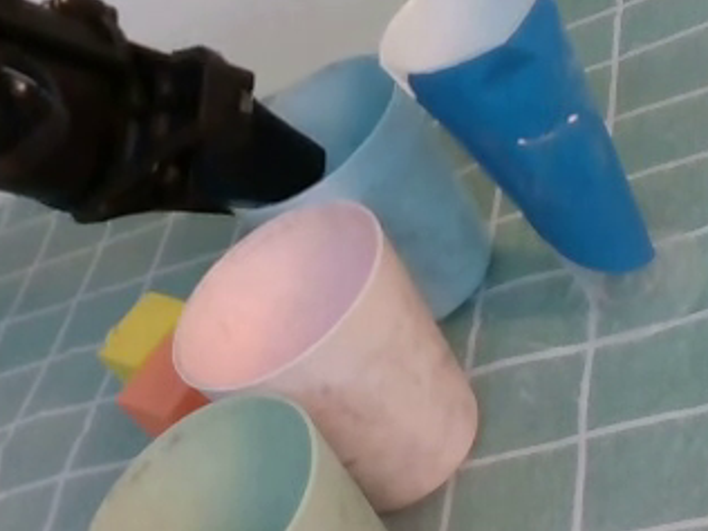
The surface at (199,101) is fourteen centimetres above the table.
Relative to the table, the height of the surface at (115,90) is sixteen centimetres.
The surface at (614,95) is zero centimetres above the table.
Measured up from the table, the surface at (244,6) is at five centimetres.
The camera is thirty-one centimetres above the table.
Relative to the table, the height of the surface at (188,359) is eight centimetres.
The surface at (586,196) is six centimetres above the table.
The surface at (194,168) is twelve centimetres above the table.
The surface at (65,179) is fifteen centimetres above the table.
